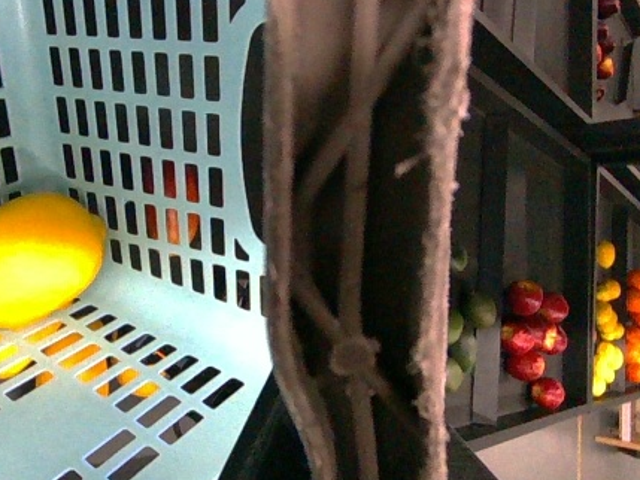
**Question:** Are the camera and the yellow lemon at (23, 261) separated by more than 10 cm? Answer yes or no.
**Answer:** yes

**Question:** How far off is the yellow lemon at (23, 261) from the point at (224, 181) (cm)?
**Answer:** 10.7

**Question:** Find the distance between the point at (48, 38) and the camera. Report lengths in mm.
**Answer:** 294

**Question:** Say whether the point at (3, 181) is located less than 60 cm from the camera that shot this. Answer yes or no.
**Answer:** yes

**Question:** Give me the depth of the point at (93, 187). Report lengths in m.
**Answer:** 0.320

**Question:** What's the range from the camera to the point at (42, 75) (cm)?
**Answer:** 30.4

